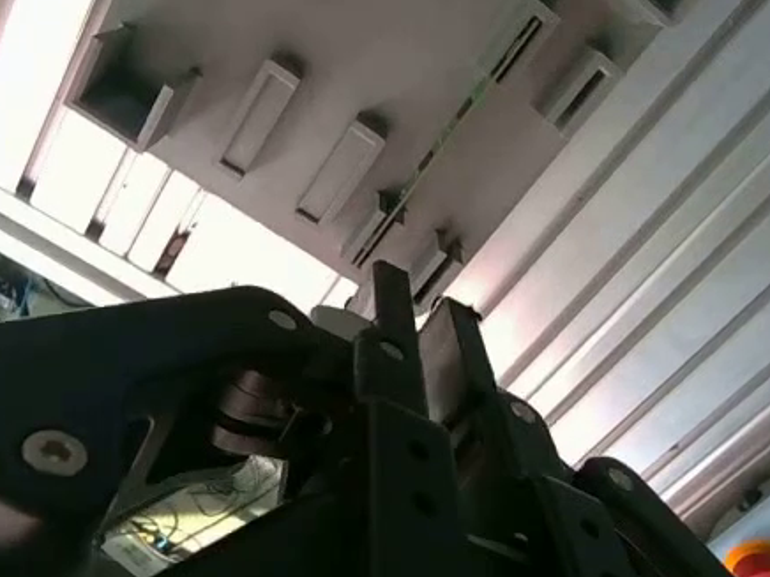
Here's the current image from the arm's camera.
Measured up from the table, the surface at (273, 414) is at 25.7 centimeters.
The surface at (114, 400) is 28.1 centimeters above the table.
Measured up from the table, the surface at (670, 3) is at 3.8 centimeters.
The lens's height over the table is 34.9 centimeters.
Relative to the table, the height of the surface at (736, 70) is 0.0 centimeters.
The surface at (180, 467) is 27.1 centimeters above the table.
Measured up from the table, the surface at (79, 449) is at 29.1 centimeters.
